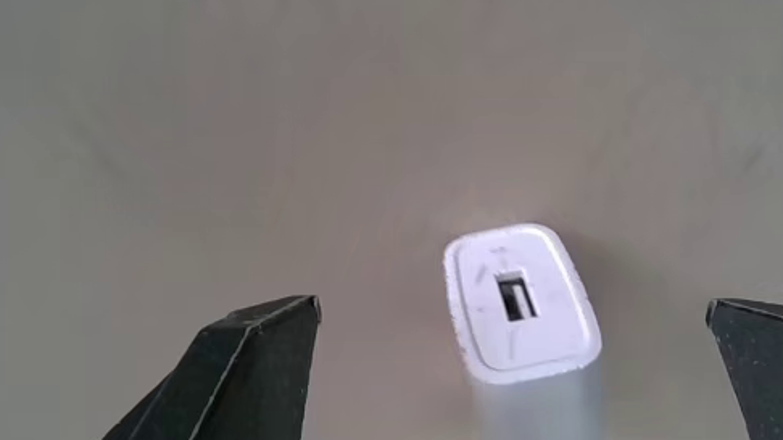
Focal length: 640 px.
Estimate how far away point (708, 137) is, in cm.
12.1
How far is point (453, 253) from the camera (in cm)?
11.7
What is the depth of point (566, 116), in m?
0.113
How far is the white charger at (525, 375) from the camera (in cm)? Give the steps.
Real size: about 1.9 cm
Edge pixels: (472, 386), (594, 363)
Apparent size = sqrt((594 - 472)^2 + (386 - 363)^2) = 124 px
Distance = focal length * real size / apparent size = 640 * 1.9 / 124 = 9.8 cm
